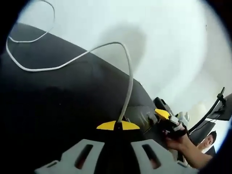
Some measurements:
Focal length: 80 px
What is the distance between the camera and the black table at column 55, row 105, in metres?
0.07 m

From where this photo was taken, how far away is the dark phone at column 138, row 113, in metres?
0.21 m

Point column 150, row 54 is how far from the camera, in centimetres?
41 cm

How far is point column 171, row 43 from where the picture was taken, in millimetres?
371 mm

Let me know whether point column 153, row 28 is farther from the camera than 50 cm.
No

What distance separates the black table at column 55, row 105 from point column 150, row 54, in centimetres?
49 cm

